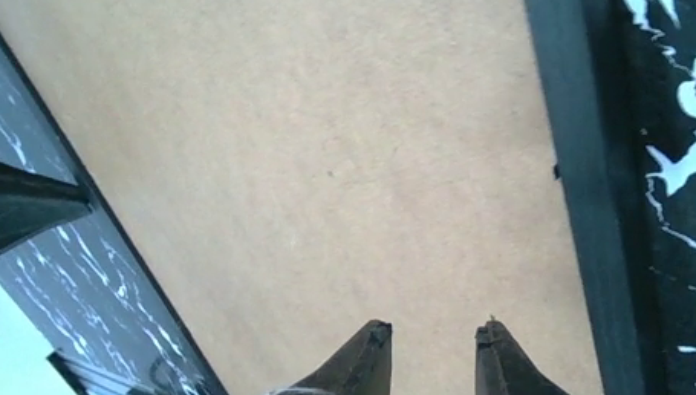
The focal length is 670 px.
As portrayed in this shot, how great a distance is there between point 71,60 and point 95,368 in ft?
1.77

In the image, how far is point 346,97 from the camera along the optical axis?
0.22 metres

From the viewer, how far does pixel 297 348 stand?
35.0cm

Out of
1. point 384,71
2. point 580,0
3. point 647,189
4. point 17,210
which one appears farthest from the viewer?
point 17,210

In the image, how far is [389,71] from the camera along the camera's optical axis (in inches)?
7.75

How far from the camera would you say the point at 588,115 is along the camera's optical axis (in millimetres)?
155

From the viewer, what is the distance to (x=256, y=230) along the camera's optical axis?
308 mm

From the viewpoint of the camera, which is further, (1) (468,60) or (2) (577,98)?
(1) (468,60)

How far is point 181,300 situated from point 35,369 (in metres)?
0.56

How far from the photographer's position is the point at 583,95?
0.15m

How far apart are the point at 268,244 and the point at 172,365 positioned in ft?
1.01

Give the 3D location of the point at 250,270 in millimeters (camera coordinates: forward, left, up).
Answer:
(336, 46, -36)

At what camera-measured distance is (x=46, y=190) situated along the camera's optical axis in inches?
15.92

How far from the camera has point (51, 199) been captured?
0.41 meters

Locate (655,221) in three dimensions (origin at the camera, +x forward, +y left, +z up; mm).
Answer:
(170, -84, -6)

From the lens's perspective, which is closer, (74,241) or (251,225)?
(251,225)

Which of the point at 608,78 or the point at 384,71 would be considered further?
the point at 384,71

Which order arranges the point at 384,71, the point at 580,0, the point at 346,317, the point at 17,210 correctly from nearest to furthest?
the point at 580,0 → the point at 384,71 → the point at 346,317 → the point at 17,210

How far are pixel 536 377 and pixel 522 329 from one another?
124mm

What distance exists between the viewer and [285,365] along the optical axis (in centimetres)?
37.6

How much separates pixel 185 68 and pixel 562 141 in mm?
159

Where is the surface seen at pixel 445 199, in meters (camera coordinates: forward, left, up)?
(0.210, -0.032, -0.001)

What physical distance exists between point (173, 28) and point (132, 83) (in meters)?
0.06
